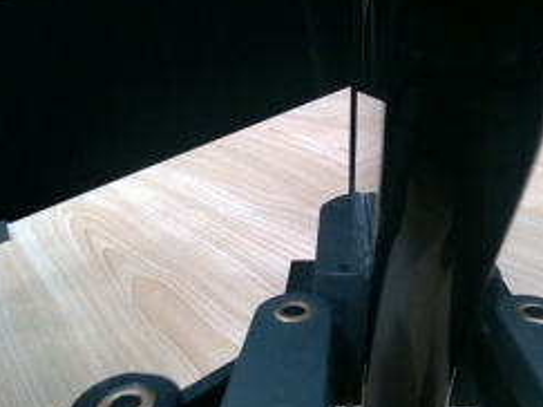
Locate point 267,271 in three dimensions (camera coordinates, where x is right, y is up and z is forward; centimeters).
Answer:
(-0.2, -4.3, 30.8)

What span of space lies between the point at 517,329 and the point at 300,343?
0.032 m

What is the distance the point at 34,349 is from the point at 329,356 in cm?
27.6

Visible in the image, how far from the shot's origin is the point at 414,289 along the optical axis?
0.189 ft

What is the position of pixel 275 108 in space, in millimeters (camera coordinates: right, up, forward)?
(18, 261, 1362)

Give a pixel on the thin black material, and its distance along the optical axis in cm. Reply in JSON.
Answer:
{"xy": [441, 177], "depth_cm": 5.0}

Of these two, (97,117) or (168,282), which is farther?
(97,117)

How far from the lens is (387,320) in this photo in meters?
0.062

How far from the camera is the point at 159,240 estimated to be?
37.9 cm

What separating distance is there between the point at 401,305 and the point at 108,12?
1127 mm

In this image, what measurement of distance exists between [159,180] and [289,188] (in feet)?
0.487

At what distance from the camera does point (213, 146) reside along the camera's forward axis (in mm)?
546

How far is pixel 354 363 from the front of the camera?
0.078 m

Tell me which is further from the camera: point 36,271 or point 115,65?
point 115,65

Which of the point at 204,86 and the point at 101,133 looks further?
the point at 204,86

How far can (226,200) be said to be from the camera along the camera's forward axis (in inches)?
16.41

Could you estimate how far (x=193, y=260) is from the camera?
0.341 meters

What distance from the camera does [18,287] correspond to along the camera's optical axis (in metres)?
0.364
